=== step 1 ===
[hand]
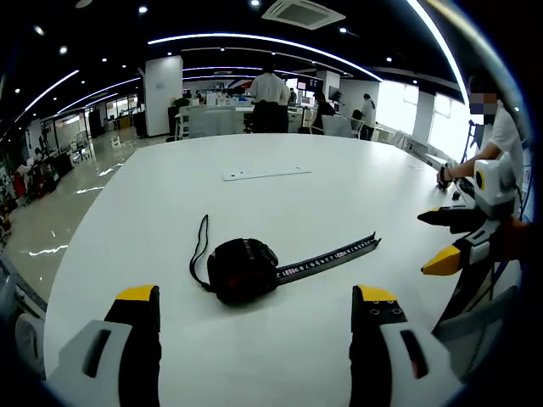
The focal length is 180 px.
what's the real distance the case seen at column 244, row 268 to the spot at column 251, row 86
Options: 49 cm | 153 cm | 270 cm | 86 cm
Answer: 270 cm
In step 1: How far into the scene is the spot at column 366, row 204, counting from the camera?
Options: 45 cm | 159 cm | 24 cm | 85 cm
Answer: 45 cm
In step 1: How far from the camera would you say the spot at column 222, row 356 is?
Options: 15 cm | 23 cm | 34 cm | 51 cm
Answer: 15 cm
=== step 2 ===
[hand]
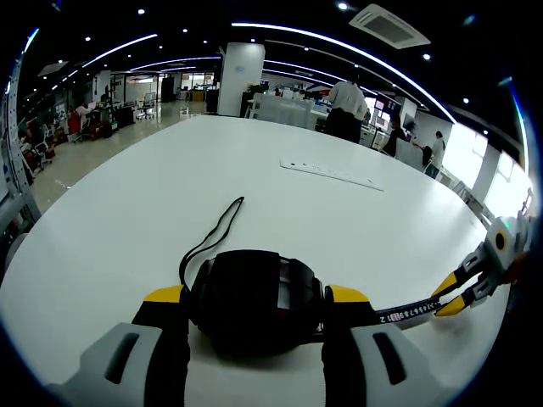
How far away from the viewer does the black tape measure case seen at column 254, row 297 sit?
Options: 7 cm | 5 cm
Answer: 7 cm
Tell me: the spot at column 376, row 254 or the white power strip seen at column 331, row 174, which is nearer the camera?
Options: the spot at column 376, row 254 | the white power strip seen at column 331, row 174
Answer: the spot at column 376, row 254
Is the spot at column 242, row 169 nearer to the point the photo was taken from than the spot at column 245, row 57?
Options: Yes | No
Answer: Yes
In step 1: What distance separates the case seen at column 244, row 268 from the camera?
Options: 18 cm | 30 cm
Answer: 18 cm
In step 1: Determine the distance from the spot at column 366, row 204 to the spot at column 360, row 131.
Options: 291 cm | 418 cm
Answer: 418 cm
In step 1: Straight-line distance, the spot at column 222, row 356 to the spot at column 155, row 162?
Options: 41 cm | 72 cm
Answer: 72 cm
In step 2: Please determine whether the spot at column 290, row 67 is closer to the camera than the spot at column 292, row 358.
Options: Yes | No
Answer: No
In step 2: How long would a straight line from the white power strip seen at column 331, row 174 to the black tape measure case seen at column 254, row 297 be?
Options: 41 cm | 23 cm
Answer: 41 cm
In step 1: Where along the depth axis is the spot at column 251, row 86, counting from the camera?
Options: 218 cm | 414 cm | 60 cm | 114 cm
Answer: 218 cm
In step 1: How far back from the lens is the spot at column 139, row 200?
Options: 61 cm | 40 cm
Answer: 40 cm
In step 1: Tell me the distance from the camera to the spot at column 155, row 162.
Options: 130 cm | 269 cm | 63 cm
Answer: 63 cm
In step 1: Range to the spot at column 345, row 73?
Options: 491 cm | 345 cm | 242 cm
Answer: 491 cm
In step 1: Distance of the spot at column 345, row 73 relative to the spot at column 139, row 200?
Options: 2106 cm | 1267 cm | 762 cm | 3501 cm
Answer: 762 cm
